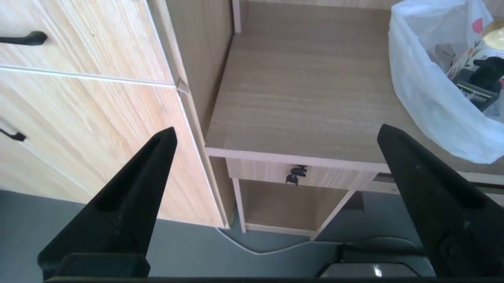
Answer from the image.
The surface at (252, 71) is 0.0 cm above the table.
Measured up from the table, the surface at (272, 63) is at 0.0 cm.
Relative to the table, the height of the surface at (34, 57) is 13.2 cm.
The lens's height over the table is 37.1 cm.
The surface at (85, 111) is 2.1 cm above the table.
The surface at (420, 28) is 5.8 cm above the table.
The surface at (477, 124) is 8.7 cm above the table.
